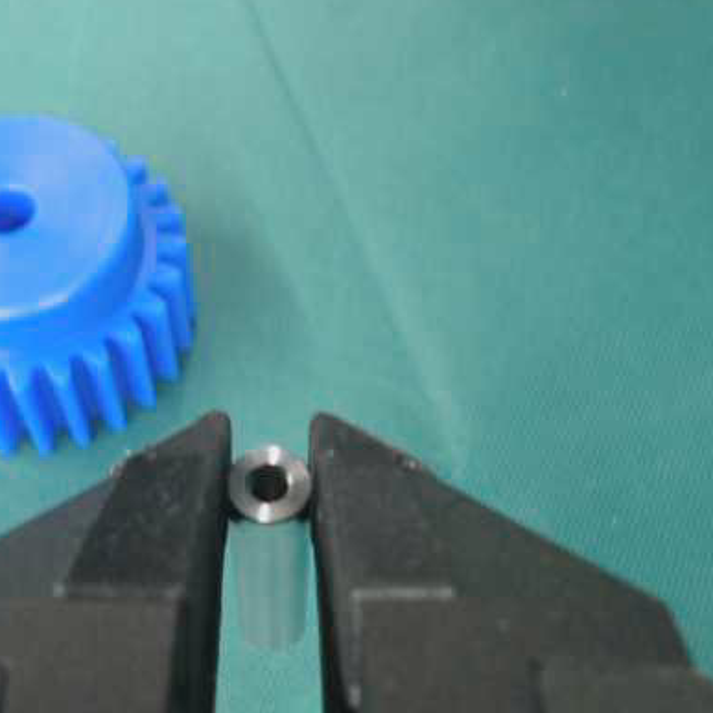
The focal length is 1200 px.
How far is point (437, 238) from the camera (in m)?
0.319
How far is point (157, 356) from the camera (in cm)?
28.8
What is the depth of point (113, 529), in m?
0.109
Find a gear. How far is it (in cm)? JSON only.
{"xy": [26, 306], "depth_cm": 25.9}
